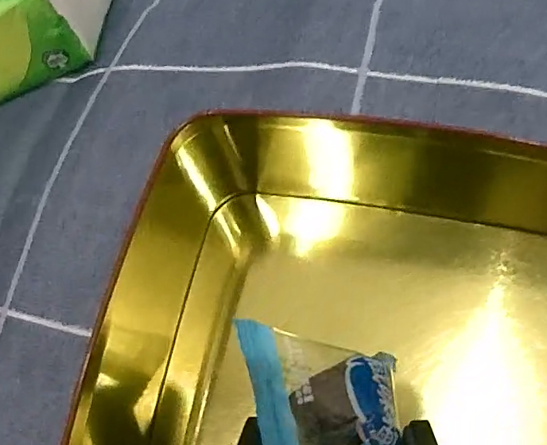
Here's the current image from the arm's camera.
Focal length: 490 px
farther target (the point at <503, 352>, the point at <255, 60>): the point at <255, 60>
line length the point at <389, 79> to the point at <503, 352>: 11.9 centimetres
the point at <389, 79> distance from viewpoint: 19.5 centimetres
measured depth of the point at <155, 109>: 21.2 centimetres
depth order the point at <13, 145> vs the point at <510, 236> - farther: the point at <13, 145>
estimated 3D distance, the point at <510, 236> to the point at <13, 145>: 23.2 centimetres
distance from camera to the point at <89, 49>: 23.4 centimetres
